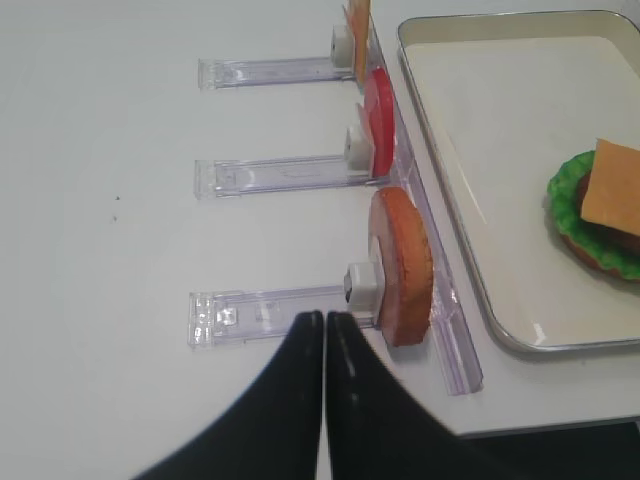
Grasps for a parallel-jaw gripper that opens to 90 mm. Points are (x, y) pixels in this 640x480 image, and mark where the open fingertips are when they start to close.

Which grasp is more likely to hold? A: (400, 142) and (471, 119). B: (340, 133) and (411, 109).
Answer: B

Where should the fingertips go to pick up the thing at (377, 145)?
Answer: [[339, 121], [414, 123]]

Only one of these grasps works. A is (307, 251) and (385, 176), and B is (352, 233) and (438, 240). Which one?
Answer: B

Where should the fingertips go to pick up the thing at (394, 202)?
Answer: [[365, 259], [434, 251]]

